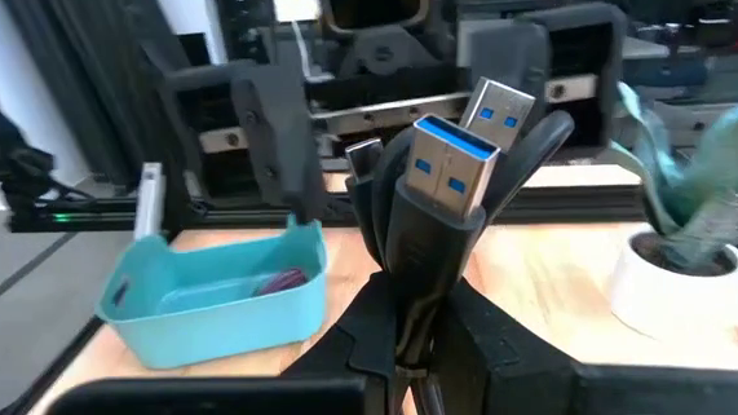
Checking: how far is the point at (109, 100) from my camera right now, in feet? Just the number. Answer: 7.9
Which one is more distant from the lens: the point at (230, 314) or the point at (438, 391)? Answer: point at (230, 314)
How far is the point at (730, 43) from me, looking through this camera, in feet? Just the number. Answer: 5.8
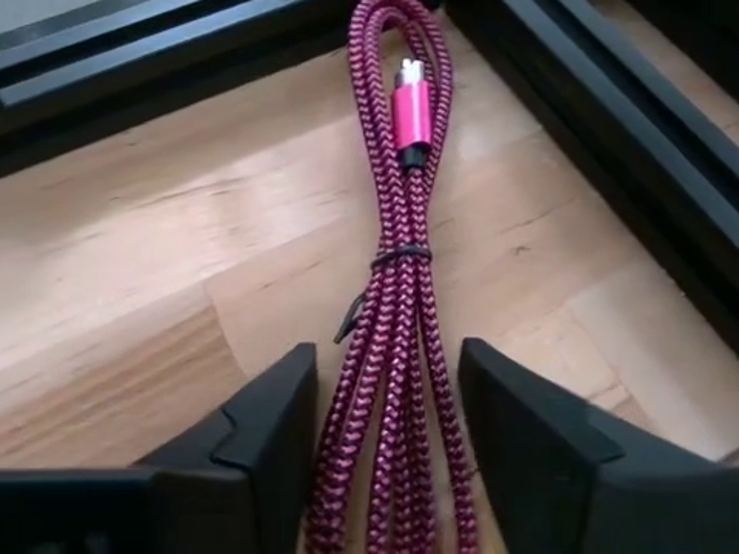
Checking: how far is the point at (544, 34) from my camera right now, in feet? Just the number. Answer: 0.4
Which one is more distant from the lens: the point at (531, 51) or the point at (558, 507)? Answer: point at (531, 51)
How far is the point at (542, 476) from me, looking through this camera, in feet? Just the number. Answer: 0.2
